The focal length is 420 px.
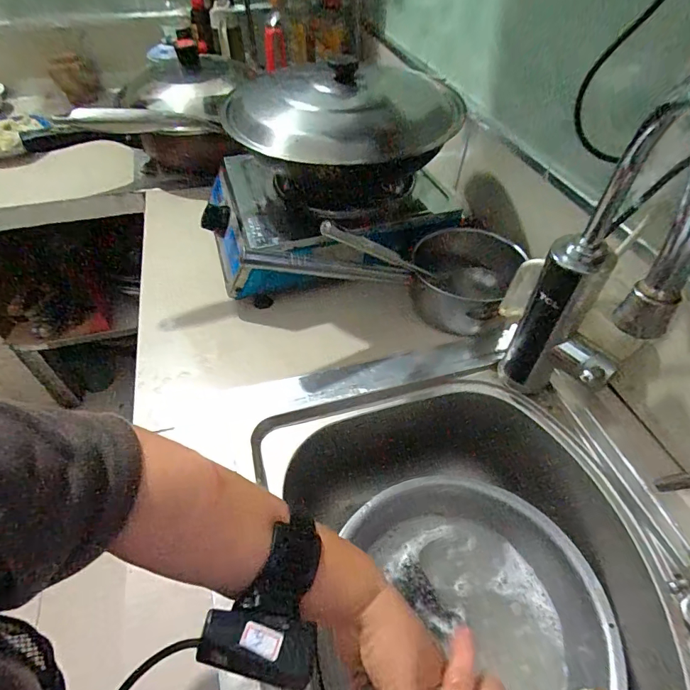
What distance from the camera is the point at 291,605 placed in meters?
0.276

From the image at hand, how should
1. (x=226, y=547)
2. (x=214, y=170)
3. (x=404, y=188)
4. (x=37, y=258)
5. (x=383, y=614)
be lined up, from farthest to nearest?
1. (x=37, y=258)
2. (x=214, y=170)
3. (x=404, y=188)
4. (x=383, y=614)
5. (x=226, y=547)

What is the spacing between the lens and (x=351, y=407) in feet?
1.773

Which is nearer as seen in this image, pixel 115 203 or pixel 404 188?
pixel 404 188

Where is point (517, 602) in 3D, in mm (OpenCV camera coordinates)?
(218, 324, 534)

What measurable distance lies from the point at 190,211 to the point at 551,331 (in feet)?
2.493

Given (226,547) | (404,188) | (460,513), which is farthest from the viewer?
(404,188)

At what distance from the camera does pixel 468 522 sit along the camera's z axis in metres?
0.585

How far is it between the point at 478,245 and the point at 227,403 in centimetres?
42.7

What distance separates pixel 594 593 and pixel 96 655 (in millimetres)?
545

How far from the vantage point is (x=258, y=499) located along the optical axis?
0.945 ft

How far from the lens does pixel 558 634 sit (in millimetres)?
510

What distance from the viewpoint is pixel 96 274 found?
3.468 ft

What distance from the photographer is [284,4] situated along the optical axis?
1.029 m

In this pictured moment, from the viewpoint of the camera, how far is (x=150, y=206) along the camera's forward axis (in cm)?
90.8

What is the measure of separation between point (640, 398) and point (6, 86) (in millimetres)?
1584

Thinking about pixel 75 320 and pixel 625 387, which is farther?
pixel 75 320

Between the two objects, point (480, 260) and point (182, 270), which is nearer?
point (480, 260)

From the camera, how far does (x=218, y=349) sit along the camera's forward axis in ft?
1.969

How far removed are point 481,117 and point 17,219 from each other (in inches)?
37.22

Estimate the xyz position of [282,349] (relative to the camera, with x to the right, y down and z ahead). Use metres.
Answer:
(-0.087, 0.006, 0.596)

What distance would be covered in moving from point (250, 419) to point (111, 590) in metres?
0.231

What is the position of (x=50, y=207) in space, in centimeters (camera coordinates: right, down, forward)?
(-61.7, -28.7, 88.6)
